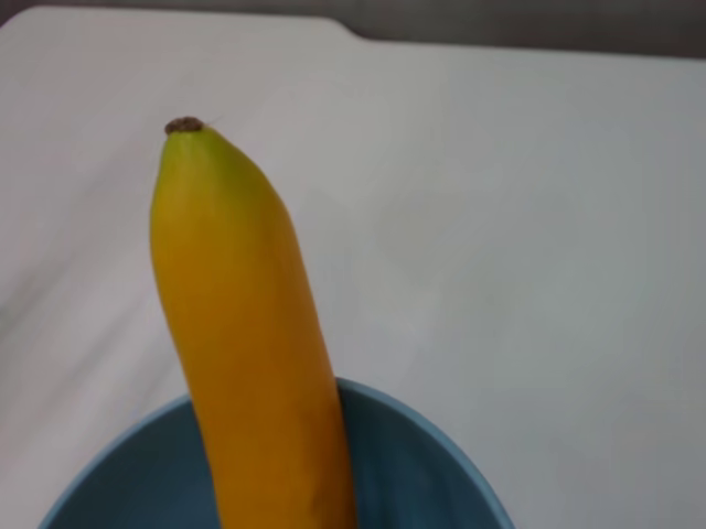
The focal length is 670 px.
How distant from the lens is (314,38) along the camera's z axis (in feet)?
1.458

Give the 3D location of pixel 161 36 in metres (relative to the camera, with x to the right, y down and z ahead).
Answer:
(-0.144, -0.166, 0.487)

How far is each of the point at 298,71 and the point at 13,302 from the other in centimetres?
21.5

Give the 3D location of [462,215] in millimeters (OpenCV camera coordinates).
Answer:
(50, -25, 324)

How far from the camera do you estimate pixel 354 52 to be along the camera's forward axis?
42.5cm

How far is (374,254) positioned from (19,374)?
0.178 metres

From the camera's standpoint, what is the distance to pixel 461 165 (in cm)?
34.5

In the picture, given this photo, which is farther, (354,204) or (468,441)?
(354,204)

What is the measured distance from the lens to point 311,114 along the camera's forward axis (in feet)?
1.310

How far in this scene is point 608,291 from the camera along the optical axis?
0.278m

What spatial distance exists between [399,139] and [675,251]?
155mm

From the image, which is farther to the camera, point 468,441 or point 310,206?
point 310,206

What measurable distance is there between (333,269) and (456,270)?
59 millimetres

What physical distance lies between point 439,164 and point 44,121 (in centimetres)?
27.1

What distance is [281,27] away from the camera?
1.513 ft

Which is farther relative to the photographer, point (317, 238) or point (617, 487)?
point (317, 238)

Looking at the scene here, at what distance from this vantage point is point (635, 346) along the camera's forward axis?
0.260 metres

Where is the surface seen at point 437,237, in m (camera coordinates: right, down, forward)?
(0.037, -0.014, 0.320)

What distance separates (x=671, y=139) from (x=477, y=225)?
98mm

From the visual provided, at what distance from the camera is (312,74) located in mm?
422

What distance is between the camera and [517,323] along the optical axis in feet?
0.917
